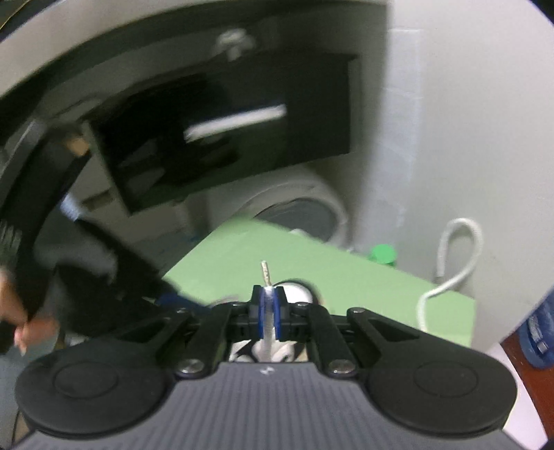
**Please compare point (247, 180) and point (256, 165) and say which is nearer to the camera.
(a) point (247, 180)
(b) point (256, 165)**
(b)

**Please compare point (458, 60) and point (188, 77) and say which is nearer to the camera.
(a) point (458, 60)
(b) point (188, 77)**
(a)

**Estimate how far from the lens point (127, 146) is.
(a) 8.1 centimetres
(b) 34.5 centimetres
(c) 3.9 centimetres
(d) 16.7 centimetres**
(b)

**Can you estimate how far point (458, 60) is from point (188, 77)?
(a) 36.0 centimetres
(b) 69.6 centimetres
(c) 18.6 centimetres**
(a)

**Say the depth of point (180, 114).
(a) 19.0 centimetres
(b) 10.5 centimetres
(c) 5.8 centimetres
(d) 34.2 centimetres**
(d)

